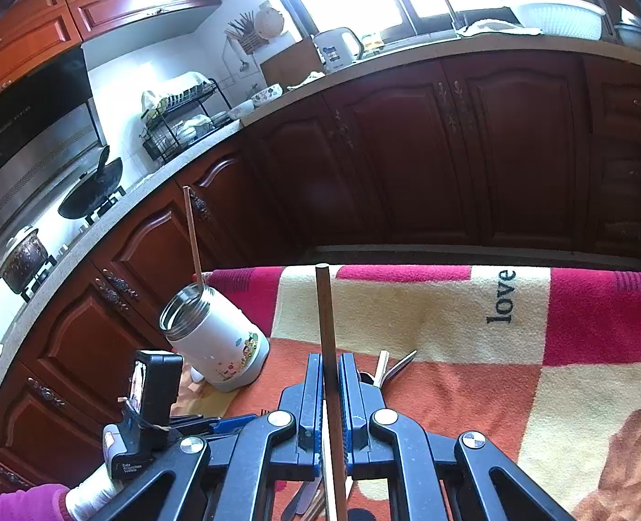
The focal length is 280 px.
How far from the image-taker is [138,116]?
115.5 centimetres

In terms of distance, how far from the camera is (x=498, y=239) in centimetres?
88.2

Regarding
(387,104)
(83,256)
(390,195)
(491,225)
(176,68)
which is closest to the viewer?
(83,256)

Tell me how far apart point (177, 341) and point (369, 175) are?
34.55 inches

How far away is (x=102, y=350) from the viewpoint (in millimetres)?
650

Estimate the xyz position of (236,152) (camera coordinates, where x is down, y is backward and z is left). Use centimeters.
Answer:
(-45.2, -107.6, 34.5)

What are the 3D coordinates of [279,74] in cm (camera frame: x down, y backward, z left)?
(-107.2, -135.8, 23.4)

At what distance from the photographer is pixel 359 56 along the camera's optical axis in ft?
3.421

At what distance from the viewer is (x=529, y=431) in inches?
6.20

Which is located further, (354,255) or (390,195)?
(354,255)

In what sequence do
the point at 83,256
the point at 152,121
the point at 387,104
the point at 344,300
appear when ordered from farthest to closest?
the point at 152,121 > the point at 387,104 > the point at 83,256 > the point at 344,300

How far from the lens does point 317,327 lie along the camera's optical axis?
346 millimetres

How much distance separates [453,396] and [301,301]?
22.5 cm

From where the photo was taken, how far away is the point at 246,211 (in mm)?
1130

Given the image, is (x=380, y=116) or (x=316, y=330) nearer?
(x=316, y=330)

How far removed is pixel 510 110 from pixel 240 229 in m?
1.043

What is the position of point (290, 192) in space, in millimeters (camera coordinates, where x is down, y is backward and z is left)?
(-304, -1239, 134)

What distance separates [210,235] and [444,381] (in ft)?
3.125

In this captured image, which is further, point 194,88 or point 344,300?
point 194,88

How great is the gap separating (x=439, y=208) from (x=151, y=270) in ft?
3.296

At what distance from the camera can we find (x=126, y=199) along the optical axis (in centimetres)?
71.7

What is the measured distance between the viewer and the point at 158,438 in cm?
15.5

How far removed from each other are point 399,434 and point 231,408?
0.323 metres
